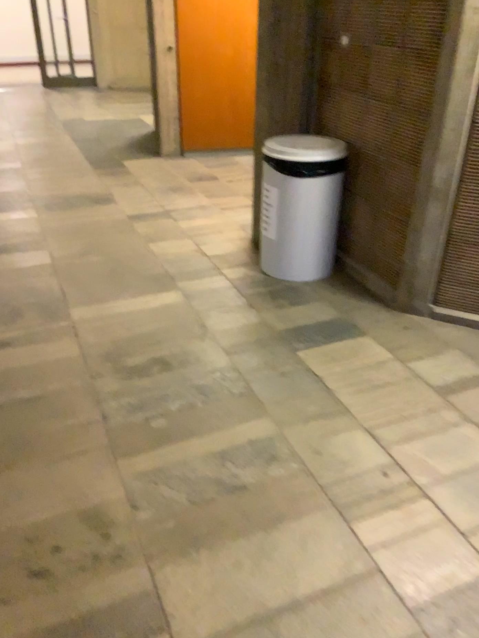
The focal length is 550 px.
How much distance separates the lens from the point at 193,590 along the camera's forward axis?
1.51 m

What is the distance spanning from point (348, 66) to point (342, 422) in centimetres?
196

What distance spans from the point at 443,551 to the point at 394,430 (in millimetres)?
526

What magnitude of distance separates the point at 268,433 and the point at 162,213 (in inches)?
101

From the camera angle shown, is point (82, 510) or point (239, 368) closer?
point (82, 510)

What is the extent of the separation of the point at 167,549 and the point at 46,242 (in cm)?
263

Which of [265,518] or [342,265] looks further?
[342,265]

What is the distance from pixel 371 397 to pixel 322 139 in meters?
1.62

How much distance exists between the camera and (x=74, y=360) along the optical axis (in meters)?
2.48

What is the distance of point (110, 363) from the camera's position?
2465 millimetres

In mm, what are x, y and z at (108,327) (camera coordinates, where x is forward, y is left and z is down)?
(2733, 648, 42)

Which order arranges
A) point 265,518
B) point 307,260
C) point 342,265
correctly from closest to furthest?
point 265,518 → point 307,260 → point 342,265

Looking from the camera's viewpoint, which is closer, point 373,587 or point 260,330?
point 373,587

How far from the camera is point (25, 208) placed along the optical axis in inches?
169

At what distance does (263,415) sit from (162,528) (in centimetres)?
63

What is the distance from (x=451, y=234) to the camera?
257 centimetres

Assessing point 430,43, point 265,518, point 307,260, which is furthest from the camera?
point 307,260

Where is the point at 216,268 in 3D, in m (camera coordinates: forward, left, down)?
(3.35, 0.14, -0.31)

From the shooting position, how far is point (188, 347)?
2.57 meters

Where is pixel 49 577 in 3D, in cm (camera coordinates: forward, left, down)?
(154, 53, 72)

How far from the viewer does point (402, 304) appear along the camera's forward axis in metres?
2.86

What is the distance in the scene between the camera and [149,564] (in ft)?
5.18

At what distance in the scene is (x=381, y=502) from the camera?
178cm
